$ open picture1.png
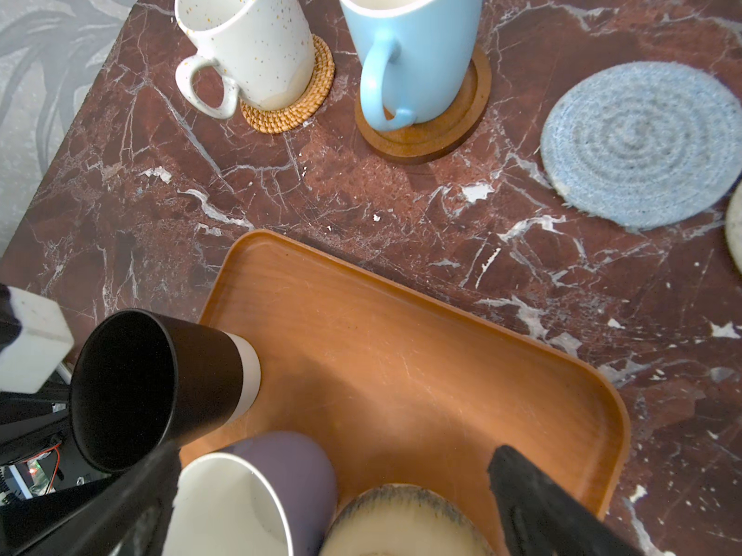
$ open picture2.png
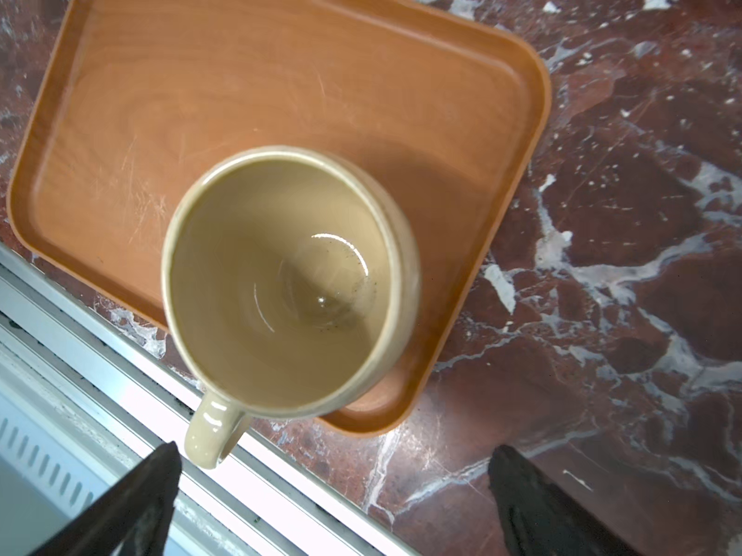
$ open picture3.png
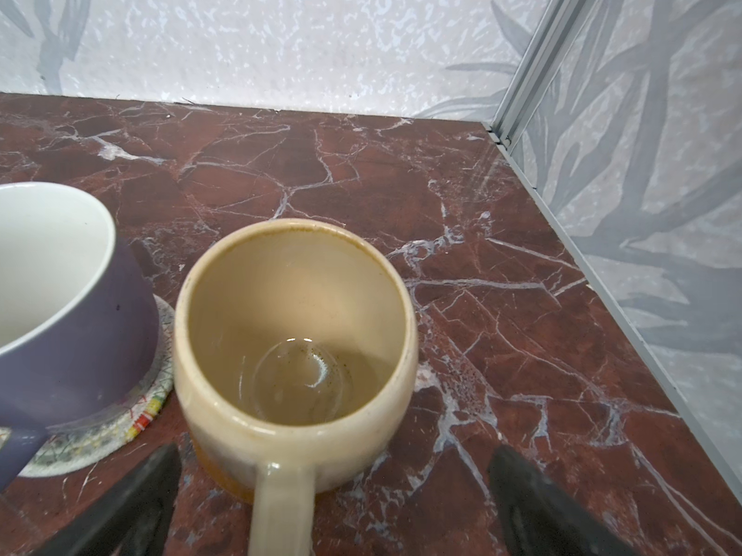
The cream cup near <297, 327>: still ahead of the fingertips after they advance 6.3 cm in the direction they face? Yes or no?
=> yes
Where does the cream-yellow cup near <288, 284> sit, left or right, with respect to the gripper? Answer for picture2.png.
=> left
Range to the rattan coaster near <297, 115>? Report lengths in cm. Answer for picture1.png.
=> 30.8 cm
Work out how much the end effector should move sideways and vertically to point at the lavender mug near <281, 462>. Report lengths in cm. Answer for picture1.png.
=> left 2.6 cm, down 8.5 cm
